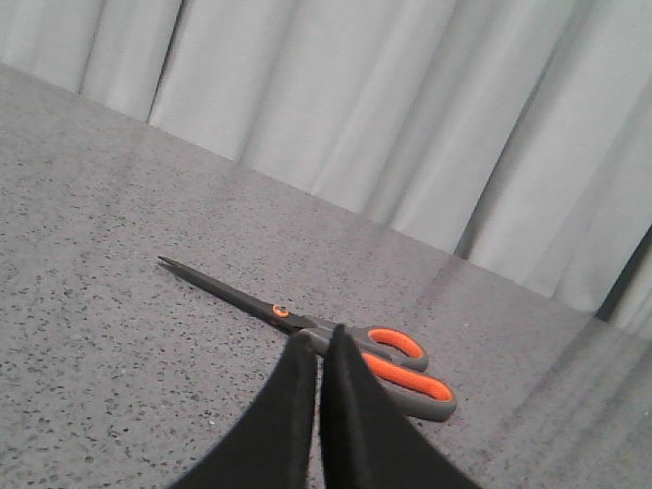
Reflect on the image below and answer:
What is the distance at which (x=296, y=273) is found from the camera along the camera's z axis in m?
0.41

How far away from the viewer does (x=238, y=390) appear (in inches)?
10.42

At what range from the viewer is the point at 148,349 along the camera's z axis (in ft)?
0.85

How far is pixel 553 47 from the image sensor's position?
2.004 feet

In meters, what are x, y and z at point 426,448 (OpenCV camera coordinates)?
(0.014, 0.028, 0.076)

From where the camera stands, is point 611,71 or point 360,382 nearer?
point 360,382

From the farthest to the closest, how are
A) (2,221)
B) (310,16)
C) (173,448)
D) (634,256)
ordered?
(634,256), (310,16), (2,221), (173,448)

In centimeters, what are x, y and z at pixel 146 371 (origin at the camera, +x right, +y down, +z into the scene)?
(-8.1, 5.7, 24.7)

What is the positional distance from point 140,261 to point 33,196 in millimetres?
81

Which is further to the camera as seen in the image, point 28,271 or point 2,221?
point 2,221

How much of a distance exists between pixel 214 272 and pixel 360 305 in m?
0.12

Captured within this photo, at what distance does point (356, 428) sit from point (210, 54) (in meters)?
0.53

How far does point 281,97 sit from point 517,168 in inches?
11.76

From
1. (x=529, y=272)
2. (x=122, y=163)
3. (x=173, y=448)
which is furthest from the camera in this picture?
(x=529, y=272)

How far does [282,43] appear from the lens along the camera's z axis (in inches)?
22.40

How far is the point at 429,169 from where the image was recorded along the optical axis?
630mm

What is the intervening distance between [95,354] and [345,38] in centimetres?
45.3

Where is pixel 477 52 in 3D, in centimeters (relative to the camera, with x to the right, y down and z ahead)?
(16.9, -21.4, 59.4)

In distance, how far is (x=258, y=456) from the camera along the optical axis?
72 mm

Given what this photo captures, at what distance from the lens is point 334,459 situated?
9.2 cm

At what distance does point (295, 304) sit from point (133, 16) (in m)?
0.36

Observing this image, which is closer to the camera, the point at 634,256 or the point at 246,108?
the point at 246,108

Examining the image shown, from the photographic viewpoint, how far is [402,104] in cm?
59.0
